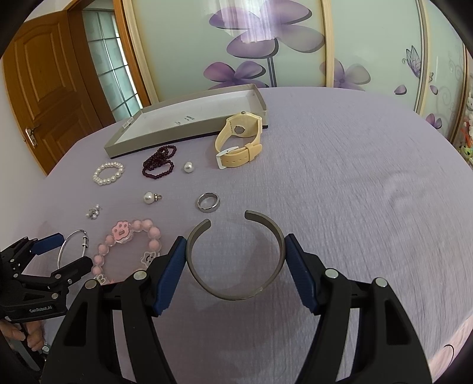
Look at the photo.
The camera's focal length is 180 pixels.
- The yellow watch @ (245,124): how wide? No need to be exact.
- Approximately 53 millimetres.
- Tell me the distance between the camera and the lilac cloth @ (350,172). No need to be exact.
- Roughly 175 millimetres from the viewpoint.
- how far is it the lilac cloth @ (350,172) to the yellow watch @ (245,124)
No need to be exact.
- Close to 146 millimetres.
